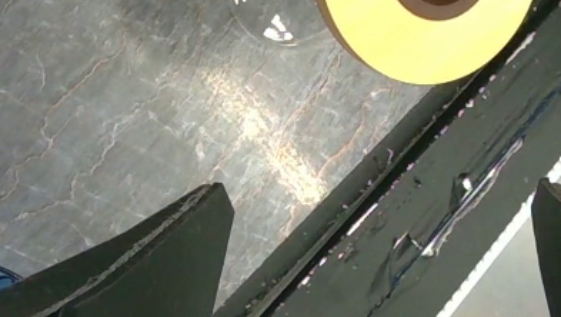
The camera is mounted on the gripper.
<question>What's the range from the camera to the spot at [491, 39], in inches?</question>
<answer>11in.</answer>
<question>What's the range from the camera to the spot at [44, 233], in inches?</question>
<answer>14in.</answer>
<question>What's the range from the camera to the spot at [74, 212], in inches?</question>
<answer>14in.</answer>
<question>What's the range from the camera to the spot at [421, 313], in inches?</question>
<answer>19in.</answer>
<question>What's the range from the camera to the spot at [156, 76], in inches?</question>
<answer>14in.</answer>
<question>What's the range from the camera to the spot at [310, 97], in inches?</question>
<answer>16in.</answer>
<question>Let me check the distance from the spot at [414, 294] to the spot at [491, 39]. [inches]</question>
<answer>10in.</answer>
